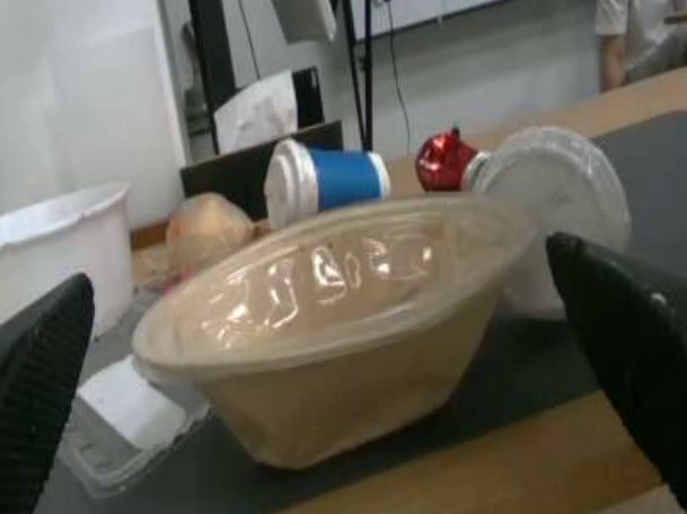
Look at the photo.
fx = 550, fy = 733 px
**Question:** Which of the spot at pixel (351, 96) and the spot at pixel (651, 42) is at the greater distance from the camera?
**Answer:** Probably the spot at pixel (351, 96).

**Question:** Which of the spot at pixel (261, 413) and the spot at pixel (256, 194) is at the front, depth-wise?
**Answer:** The spot at pixel (261, 413), I think.

**Question:** Next, the distance between the spot at pixel (250, 55) and the spot at pixel (485, 61).
**Answer:** That's roughly 1.36 m.

